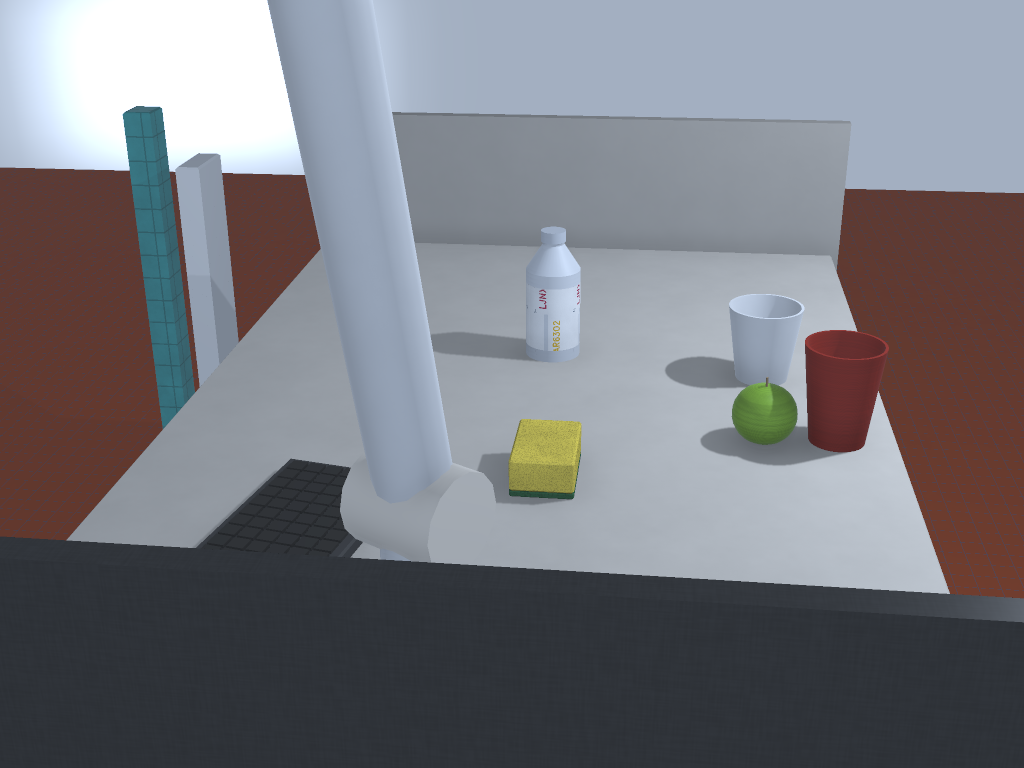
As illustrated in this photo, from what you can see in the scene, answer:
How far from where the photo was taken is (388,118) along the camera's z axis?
0.765 meters

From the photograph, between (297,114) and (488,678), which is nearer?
(488,678)

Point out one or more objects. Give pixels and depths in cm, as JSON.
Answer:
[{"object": "sponge", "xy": [545, 459], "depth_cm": 121.3}]

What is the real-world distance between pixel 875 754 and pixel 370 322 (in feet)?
1.319

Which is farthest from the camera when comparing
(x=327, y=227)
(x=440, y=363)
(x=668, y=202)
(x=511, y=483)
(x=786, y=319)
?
(x=668, y=202)

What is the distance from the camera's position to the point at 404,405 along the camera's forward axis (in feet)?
2.790

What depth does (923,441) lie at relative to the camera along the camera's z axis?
3348 millimetres

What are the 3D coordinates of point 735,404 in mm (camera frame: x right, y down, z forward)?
(233, 21, 1318)

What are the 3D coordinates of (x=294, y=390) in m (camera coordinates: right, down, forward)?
(-0.252, 0.008, 1.465)

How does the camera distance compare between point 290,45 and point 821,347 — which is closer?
point 290,45

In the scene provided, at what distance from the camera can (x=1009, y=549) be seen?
284.2 cm

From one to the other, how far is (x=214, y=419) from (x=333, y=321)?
0.318m

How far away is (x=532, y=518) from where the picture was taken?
118.7cm

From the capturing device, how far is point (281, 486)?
1212mm

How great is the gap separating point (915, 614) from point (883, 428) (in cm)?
82.2

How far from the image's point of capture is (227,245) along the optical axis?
2.647 m

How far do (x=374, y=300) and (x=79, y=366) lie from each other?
3289 mm

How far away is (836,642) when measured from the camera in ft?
1.907
